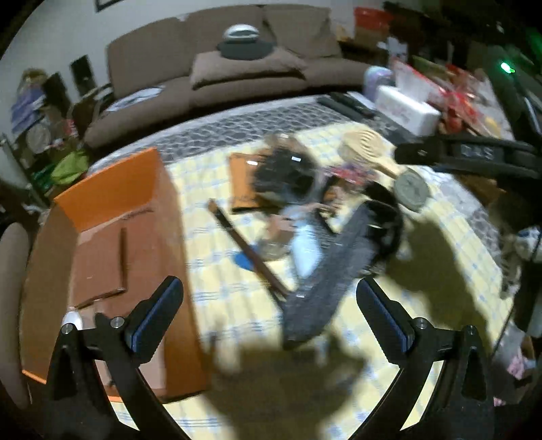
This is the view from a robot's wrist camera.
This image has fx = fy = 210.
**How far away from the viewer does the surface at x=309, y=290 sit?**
7 inches.

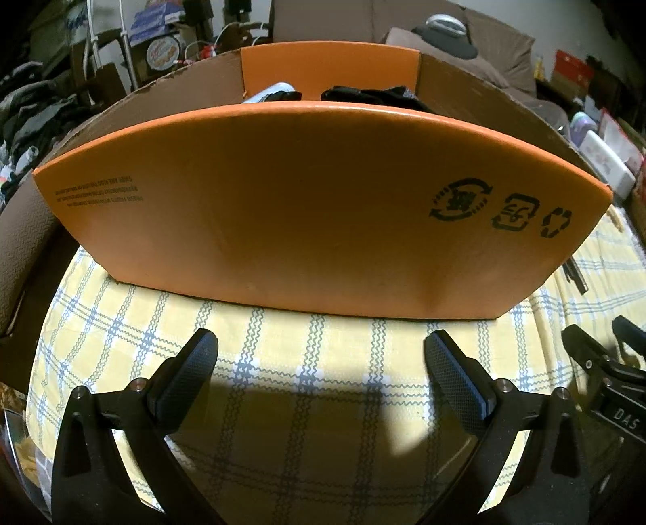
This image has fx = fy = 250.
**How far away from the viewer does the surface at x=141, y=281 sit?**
4 inches.

